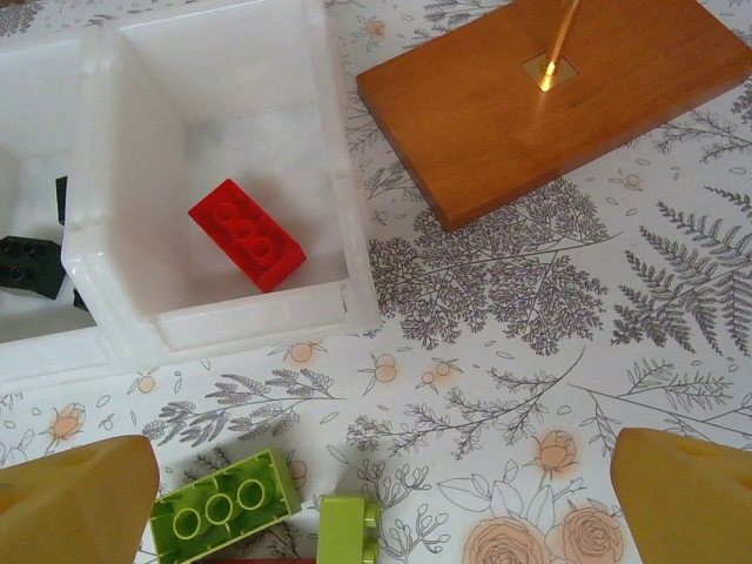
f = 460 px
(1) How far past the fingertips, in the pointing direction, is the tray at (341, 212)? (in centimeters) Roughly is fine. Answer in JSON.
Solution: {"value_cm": 12}
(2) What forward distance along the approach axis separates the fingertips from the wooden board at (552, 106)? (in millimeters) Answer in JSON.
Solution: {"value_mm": 219}
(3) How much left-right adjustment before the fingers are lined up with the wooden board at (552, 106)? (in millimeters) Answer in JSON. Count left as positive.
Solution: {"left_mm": -103}
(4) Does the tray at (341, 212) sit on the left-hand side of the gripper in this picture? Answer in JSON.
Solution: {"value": true}
